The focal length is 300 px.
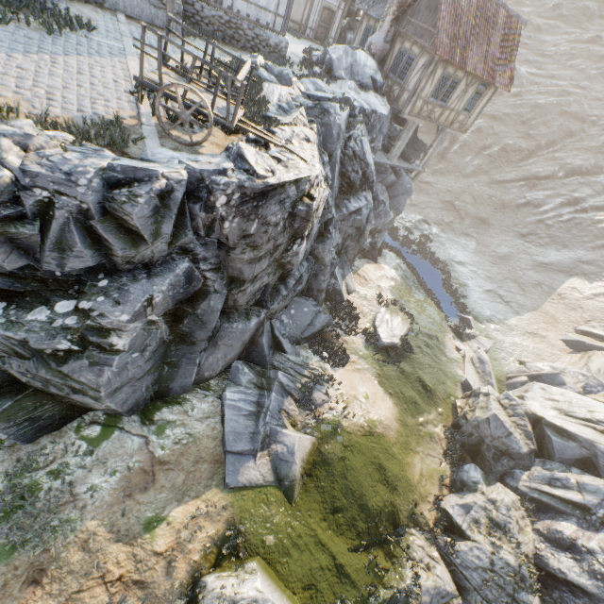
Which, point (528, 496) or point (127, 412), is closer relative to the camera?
point (127, 412)

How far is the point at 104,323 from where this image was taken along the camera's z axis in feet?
19.7

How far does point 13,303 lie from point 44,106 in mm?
3921

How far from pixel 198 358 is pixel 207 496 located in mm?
3880

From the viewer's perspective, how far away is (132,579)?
7.01 meters

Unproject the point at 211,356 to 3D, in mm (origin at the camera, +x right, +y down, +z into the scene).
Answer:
(-2826, 1701, 9469)

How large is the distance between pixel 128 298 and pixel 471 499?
46.1ft

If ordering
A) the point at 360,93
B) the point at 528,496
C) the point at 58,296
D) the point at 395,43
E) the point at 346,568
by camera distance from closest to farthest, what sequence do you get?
1. the point at 58,296
2. the point at 346,568
3. the point at 528,496
4. the point at 360,93
5. the point at 395,43

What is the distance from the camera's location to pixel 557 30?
203 ft

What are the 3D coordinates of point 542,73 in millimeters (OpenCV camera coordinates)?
(40486, -38577, 50906)

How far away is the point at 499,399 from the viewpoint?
15062 mm

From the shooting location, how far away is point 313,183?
788cm

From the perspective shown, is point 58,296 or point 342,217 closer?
point 58,296

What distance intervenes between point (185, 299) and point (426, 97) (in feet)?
61.9

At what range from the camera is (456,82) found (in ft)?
58.6

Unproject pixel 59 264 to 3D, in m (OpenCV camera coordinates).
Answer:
(-4.48, -0.69, 5.59)

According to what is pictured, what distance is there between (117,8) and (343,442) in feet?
59.5

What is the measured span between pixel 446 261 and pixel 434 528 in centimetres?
2338

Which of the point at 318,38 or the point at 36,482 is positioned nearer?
the point at 36,482

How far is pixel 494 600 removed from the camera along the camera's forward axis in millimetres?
10023

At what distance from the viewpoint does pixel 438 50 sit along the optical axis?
1566 cm

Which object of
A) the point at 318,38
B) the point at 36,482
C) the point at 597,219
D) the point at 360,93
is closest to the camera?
the point at 36,482

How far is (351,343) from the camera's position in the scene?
15.3 meters
